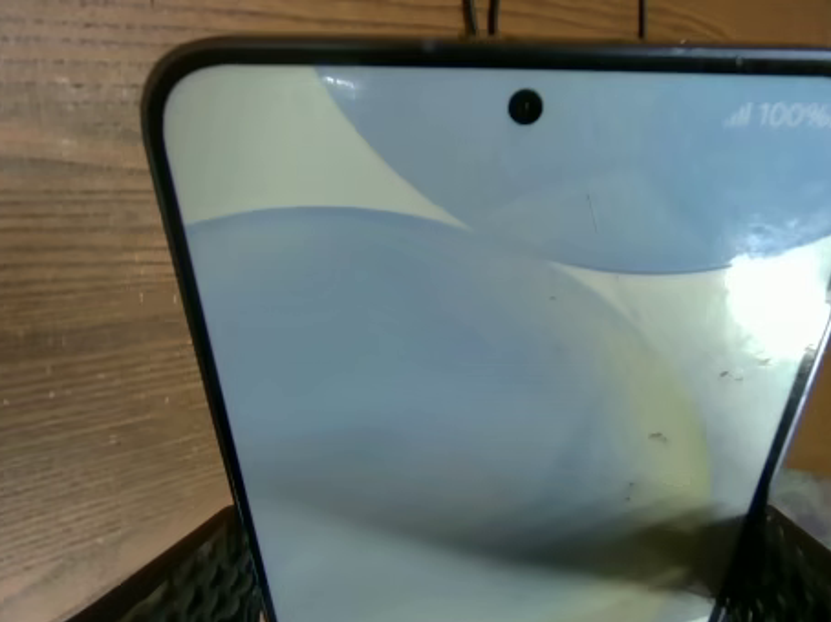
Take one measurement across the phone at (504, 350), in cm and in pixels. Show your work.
Real size: about 7.5 cm
Edges: (195, 347), (819, 354)
Size in pixels = sqrt((819 - 195)^2 + (354 - 347)^2) = 624 px
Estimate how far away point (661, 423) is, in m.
0.076
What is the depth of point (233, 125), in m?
0.058
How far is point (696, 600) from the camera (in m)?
0.093
